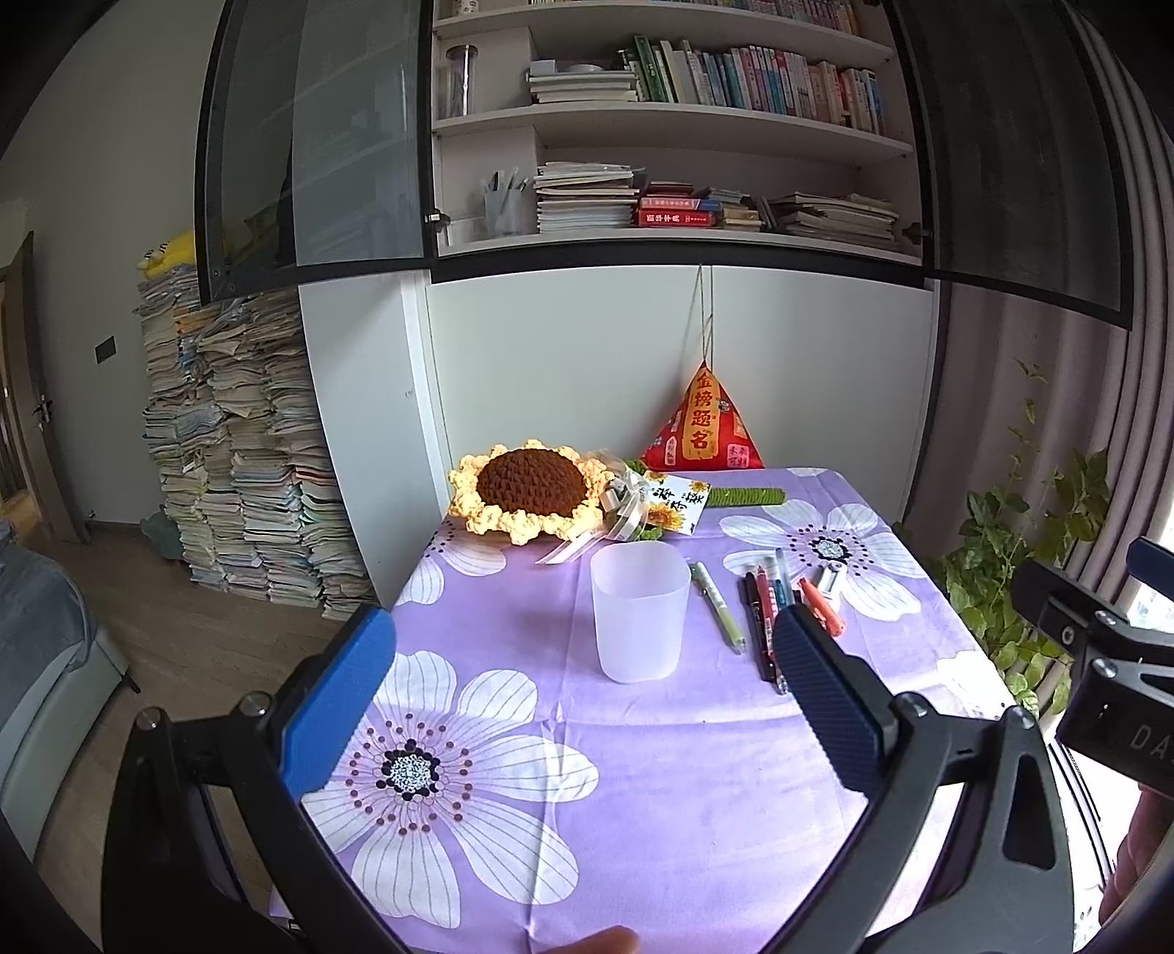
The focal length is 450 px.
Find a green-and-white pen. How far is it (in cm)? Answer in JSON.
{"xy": [711, 588], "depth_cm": 42.7}
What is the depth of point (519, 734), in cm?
29.4
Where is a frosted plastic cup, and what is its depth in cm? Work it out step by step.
Position in the image: (637, 581)
Endpoints: (595, 615), (686, 608)
Apparent size = sqrt((686 - 595)^2 + (615 - 608)^2) = 91 px
Actual size ≈ 6.5 cm
Depth = focal length * actual size / apparent size = 450 * 6.5 / 91 = 32.1 cm
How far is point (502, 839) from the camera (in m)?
0.21
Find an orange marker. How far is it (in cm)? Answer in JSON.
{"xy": [808, 591], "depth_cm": 38.4}
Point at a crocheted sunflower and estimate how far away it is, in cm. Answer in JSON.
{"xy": [527, 492], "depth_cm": 51.0}
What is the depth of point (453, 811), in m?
0.23
